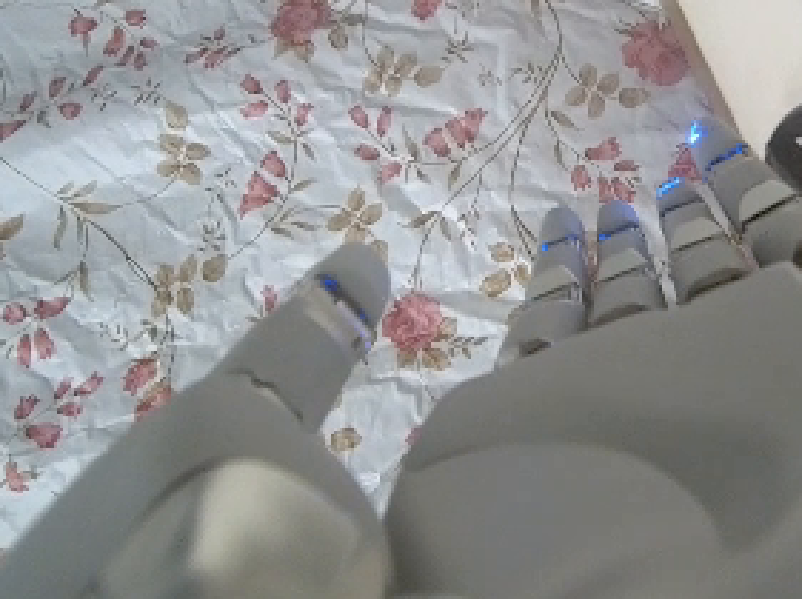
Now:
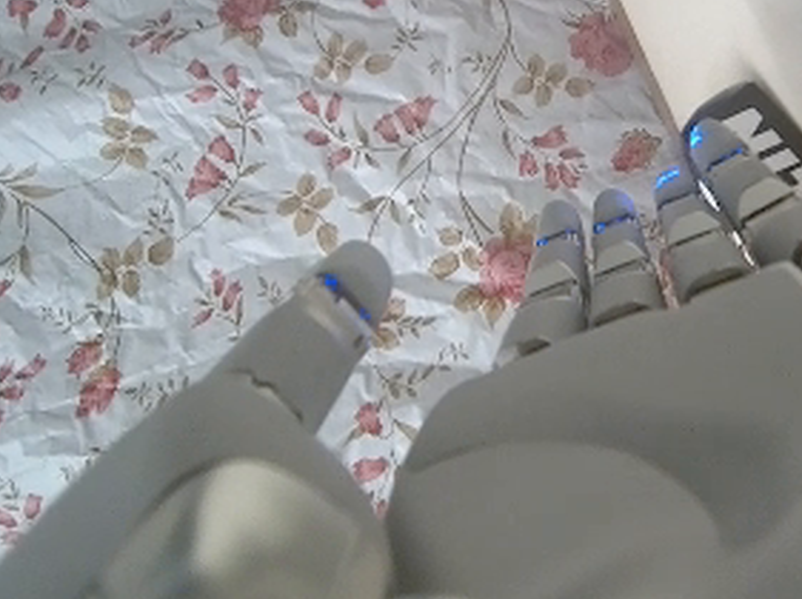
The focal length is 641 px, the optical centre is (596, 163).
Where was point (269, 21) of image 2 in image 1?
[320, 35]
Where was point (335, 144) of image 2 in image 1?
[385, 158]
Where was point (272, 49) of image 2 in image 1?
[323, 63]
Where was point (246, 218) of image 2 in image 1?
[298, 234]
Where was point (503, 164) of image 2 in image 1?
[555, 177]
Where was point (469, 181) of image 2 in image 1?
[520, 195]
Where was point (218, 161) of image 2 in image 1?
[269, 176]
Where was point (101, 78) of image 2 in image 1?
[157, 95]
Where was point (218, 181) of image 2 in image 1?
[269, 196]
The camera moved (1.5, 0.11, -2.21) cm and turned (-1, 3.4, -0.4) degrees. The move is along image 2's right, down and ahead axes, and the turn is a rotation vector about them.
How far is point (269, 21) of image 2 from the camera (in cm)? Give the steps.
Match in image 1: (320, 35)
Lens distortion: small, but non-square pixels can throw off triangulation
Depth ~ 58.4 cm
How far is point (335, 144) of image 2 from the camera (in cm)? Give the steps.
Match in image 1: (385, 158)
Lens distortion: small
Corrected for the turn = (385, 158) rotated by (1, -3.4, 0.4) degrees = (342, 145)
Shift in x = 342 - 335 = 7 px, too small to triangulate
Depth ~ 56.3 cm
